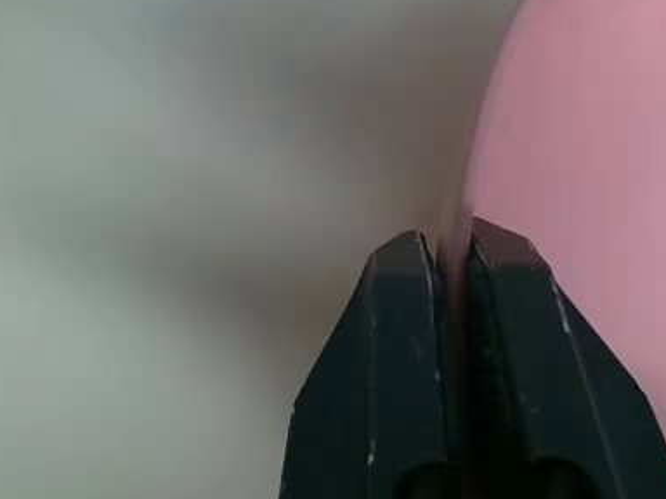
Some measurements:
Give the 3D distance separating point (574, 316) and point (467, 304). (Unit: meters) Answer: The estimated distance from point (467, 304) to point (574, 316) is 0.013 metres.
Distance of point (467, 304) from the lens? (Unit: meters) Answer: The estimated depth of point (467, 304) from the camera is 0.080 metres.
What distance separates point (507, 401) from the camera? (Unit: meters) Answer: Relative to the camera, point (507, 401) sits at a depth of 0.065 metres.
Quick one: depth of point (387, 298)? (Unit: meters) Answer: From the viewpoint of this photo, point (387, 298) is 0.073 metres away.
